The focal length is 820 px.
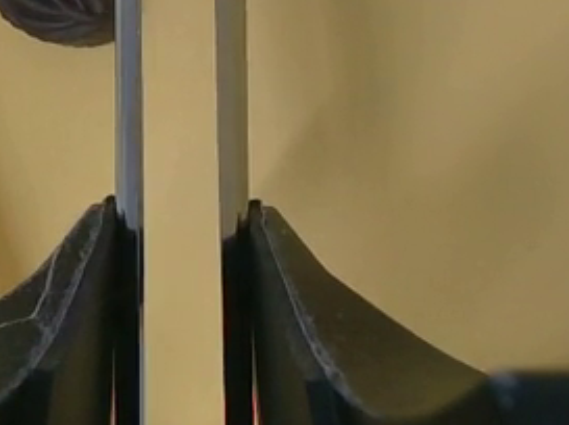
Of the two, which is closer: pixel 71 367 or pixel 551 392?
pixel 551 392

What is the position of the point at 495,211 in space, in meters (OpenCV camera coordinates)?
(0.047, -0.001, 0.190)

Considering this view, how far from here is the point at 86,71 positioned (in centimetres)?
20.6

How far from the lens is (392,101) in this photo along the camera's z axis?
7.52 inches

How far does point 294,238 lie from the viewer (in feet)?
0.419

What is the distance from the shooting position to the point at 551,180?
187 millimetres

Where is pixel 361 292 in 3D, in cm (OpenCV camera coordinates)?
(1.8, 1.8, 20.0)

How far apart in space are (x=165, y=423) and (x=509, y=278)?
0.094 meters

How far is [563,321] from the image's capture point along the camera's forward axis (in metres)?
0.191

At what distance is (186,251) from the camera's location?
0.208 metres

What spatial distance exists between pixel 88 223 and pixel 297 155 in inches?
3.00

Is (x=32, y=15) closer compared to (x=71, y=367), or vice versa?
(x=71, y=367)

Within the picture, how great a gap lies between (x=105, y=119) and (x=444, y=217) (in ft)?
0.287

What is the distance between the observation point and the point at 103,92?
206mm

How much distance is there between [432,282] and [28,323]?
0.123 meters

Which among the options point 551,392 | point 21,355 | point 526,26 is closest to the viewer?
point 551,392

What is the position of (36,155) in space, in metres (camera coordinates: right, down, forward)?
(-0.067, -0.015, 0.214)

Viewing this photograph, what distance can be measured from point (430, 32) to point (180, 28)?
60 millimetres

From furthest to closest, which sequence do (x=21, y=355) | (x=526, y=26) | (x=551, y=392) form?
(x=526, y=26) > (x=21, y=355) > (x=551, y=392)

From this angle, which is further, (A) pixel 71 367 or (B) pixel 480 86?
(B) pixel 480 86

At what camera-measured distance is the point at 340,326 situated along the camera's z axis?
0.093 m

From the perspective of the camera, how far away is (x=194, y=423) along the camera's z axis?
21.6 centimetres
